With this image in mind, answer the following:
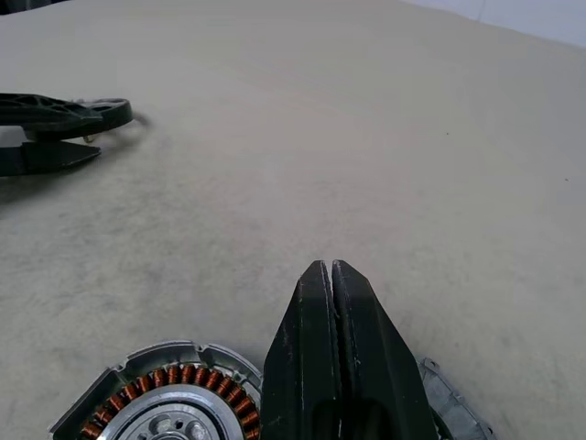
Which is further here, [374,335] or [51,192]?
[51,192]

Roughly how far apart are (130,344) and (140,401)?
48mm

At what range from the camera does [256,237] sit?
8.86 inches

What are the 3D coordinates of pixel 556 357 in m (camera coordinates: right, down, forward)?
(0.123, 0.064, 0.165)

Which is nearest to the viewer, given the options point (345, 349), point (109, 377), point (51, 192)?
point (345, 349)

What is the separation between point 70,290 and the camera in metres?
0.198

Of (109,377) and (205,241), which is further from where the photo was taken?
(205,241)

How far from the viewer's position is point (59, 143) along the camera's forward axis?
0.270 metres

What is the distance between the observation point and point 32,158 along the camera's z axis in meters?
0.256

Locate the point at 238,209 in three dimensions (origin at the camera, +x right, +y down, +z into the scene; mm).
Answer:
(-34, -7, 244)

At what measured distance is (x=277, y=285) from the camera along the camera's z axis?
199 mm

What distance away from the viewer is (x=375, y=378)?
2.41 inches

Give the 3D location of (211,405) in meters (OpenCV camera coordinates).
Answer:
(-0.028, 0.069, 0.133)

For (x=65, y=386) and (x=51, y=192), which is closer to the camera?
(x=65, y=386)

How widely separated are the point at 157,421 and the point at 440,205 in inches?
8.17

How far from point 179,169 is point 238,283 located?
0.121m

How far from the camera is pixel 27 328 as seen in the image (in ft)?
0.592

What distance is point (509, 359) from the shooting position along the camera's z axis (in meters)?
0.165

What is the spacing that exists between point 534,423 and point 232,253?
16.3cm

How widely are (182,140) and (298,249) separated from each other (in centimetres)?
15.6

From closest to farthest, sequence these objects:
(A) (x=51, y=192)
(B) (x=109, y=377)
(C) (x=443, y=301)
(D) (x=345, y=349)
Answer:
(D) (x=345, y=349), (B) (x=109, y=377), (C) (x=443, y=301), (A) (x=51, y=192)

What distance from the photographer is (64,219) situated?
0.238 metres

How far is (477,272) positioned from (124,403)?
0.610 feet
